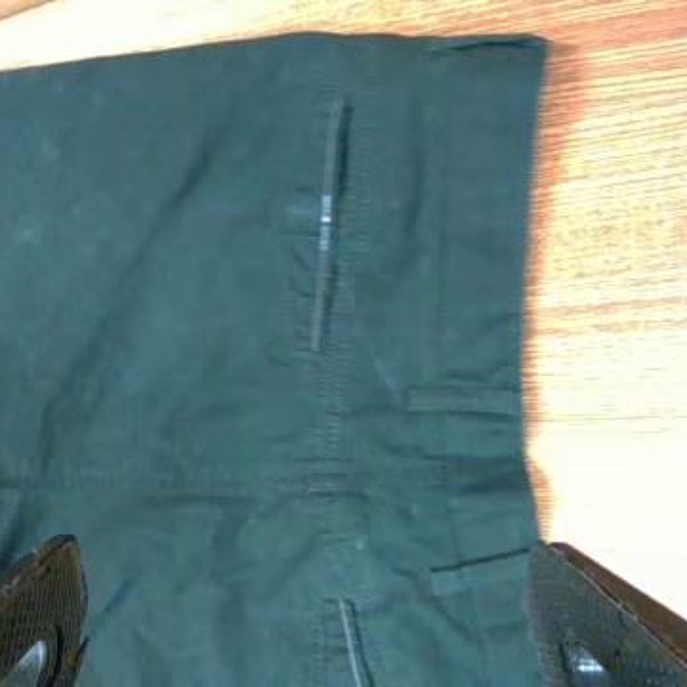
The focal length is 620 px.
[request] Is the dark fabric located at [178, 371] left or right of the robot hand?
[reply] left
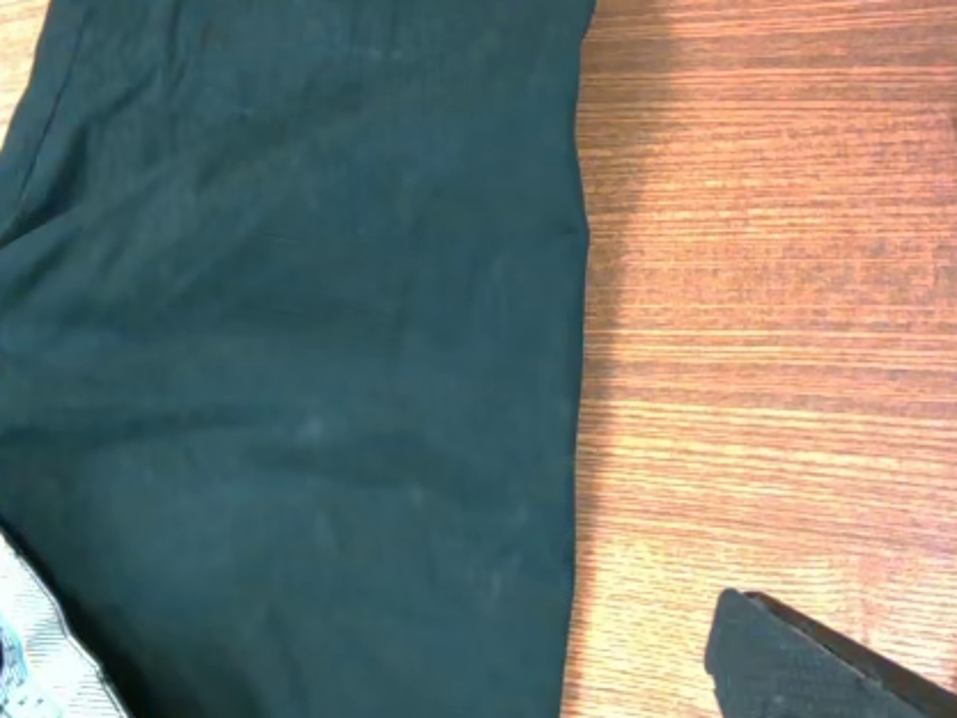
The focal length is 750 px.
[request] Is the black garment located at [230, 365] left or right of the robot hand?
[reply] left
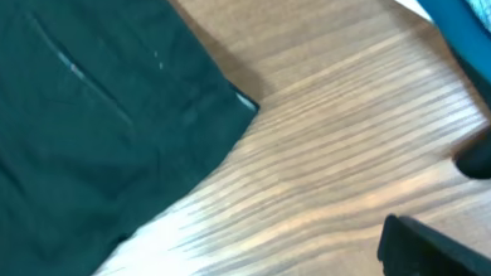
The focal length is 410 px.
[request] Is the dark fabric located at [14, 92] left or right of the robot hand?
[reply] left
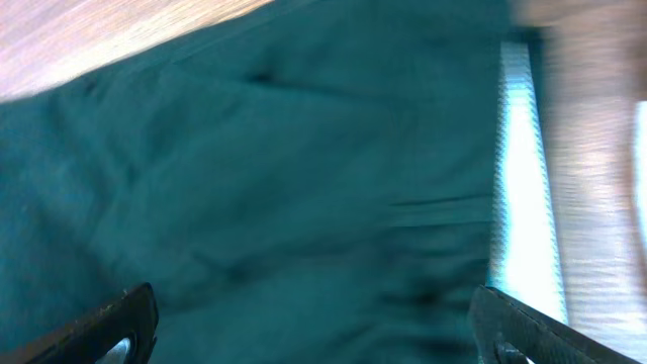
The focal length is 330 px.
[request] Is the dark fabric located at [253, 170] left or right of the robot hand?
[reply] left
